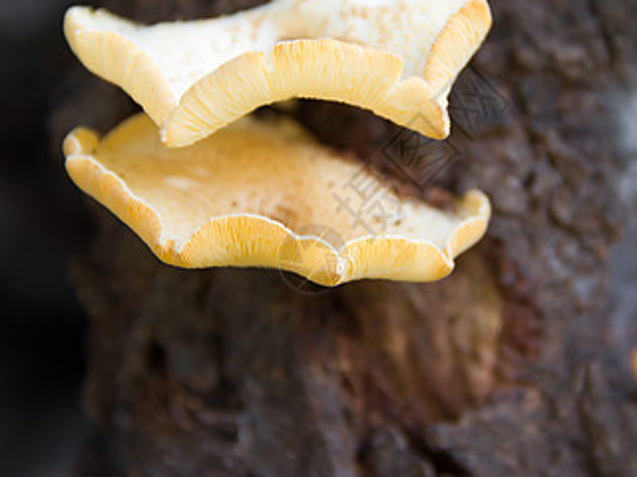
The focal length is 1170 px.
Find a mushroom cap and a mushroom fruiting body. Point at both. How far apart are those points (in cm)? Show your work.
Mushroom cap: at (267, 205), depth ~ 15.2 cm
Mushroom fruiting body: at (295, 54), depth ~ 13.5 cm
Offset across the image ~ 1.8 cm
Depth offset = 15.2 - 13.5 = 1.7 cm
Straight-line distance = sqrt(offset across the image**2 + depth offset**2) = sqrt(1.8**2 + 1.7**2) = 2.5 cm
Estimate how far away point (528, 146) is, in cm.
17.9
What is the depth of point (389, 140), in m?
0.168
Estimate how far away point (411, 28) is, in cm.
14.9
